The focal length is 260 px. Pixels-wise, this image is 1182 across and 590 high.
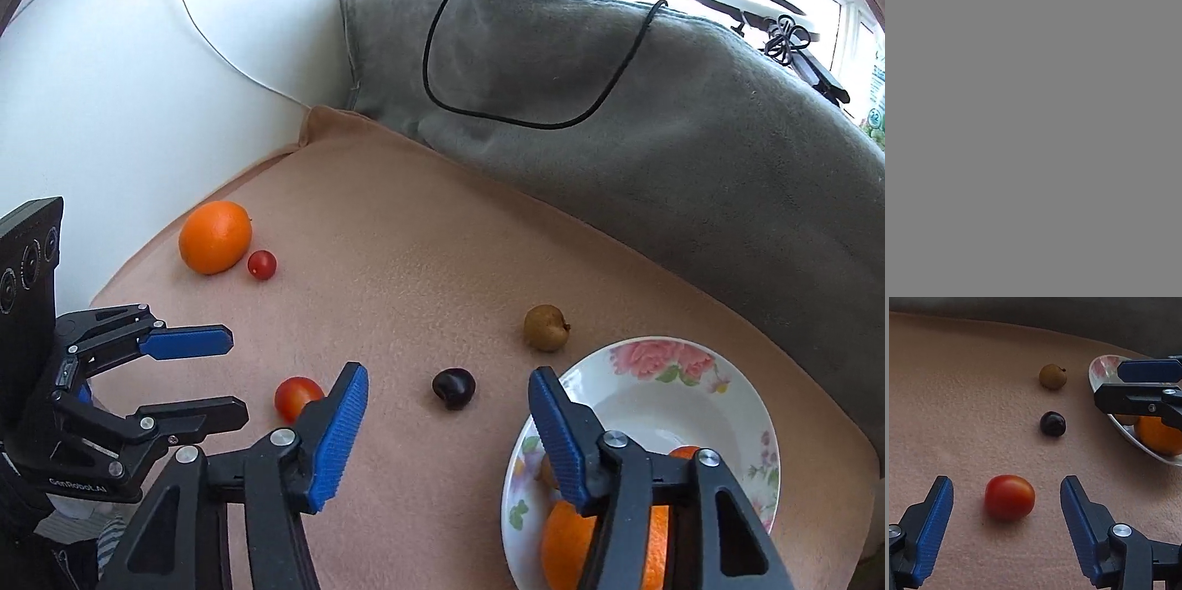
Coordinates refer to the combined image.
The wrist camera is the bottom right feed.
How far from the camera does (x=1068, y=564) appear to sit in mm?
159

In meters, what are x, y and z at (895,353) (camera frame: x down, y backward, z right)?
(-0.092, -0.228, -0.145)

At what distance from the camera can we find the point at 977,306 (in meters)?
0.272

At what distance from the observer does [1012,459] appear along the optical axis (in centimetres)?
20.3

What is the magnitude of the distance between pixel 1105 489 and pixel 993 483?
10.4 centimetres

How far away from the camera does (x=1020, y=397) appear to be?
251 millimetres

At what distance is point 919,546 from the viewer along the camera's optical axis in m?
0.070

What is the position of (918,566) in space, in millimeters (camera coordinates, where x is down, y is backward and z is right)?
(39, -66, -34)

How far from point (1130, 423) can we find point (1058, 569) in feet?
0.508

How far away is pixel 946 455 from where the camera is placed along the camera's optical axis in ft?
0.602

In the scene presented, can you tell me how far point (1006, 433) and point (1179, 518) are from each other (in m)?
0.186

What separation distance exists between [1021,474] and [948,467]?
2.15 inches

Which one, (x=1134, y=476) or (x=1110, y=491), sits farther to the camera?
(x=1134, y=476)

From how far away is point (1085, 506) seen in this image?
96 millimetres

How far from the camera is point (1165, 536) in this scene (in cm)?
19.8

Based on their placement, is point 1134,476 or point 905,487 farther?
point 1134,476

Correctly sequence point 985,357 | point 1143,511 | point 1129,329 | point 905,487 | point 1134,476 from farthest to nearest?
point 1129,329 → point 985,357 → point 1134,476 → point 1143,511 → point 905,487
